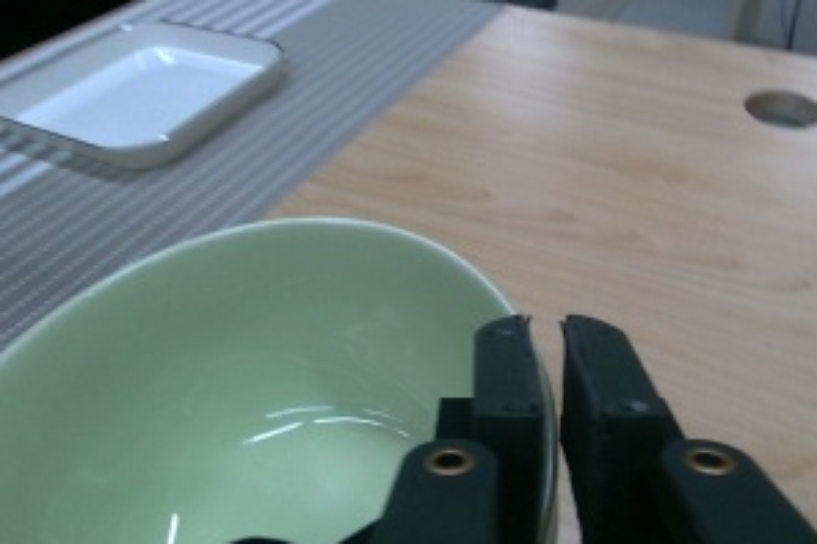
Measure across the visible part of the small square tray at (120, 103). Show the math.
Real size ≈ 15.3 cm
Opposite edges: (46, 143), (254, 39)
Size in the image = sqrt((254 - 46)^2 + (143 - 39)^2) = 233 px
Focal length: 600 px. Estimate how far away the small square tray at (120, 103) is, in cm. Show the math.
Distance = focal length * real size / size in the image = 600 * 15.3 / 233 = 39.4 cm
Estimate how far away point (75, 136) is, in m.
0.382
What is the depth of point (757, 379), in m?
0.245
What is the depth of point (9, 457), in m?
0.103
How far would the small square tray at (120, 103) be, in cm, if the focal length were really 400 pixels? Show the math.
Distance = focal length * real size / size in the image = 400 * 15.3 / 233 = 26.3 cm
